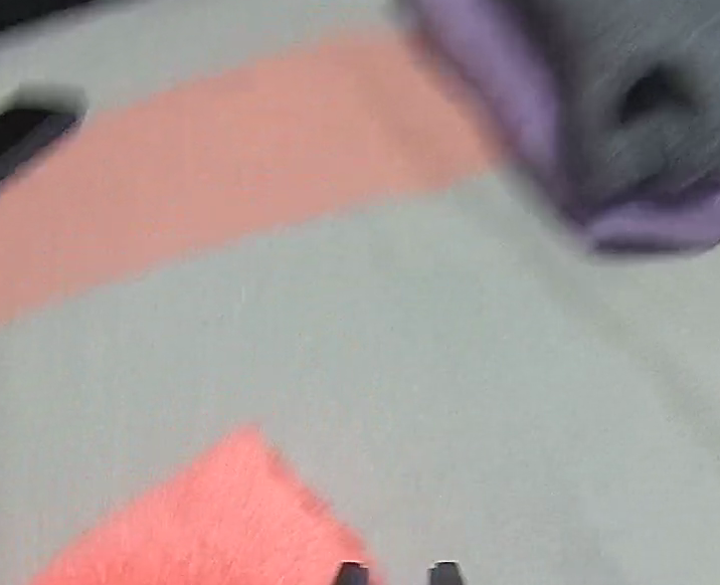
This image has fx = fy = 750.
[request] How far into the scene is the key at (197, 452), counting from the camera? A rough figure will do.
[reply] I don't see the key anywhere in the frame.
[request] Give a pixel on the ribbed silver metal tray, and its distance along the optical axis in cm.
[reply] No ribbed silver metal tray in view, so I can't say.
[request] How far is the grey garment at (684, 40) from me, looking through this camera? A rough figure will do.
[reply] ~23 centimetres
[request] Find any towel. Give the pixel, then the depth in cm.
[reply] (161, 583), 19 centimetres
